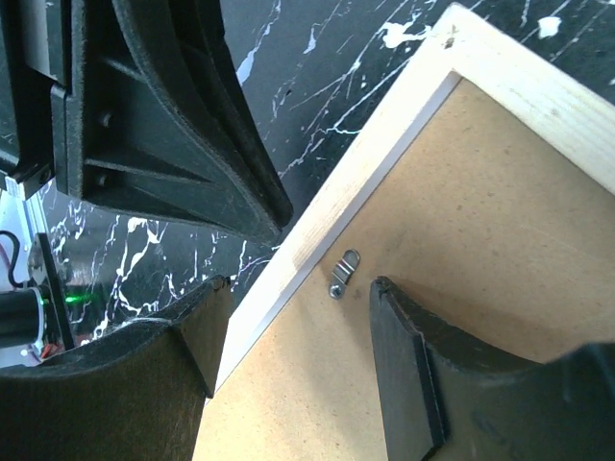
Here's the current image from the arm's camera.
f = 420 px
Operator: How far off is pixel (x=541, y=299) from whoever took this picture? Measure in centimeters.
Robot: 11.6
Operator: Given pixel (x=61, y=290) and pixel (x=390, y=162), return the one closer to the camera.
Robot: pixel (x=390, y=162)
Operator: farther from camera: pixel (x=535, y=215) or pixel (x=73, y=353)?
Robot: pixel (x=535, y=215)
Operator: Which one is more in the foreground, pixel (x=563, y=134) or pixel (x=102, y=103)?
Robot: pixel (x=563, y=134)
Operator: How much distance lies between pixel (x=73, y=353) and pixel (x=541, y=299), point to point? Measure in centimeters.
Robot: 11.7
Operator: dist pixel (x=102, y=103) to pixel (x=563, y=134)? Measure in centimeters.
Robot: 13.6
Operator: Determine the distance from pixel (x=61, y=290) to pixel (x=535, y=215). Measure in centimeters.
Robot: 49.2
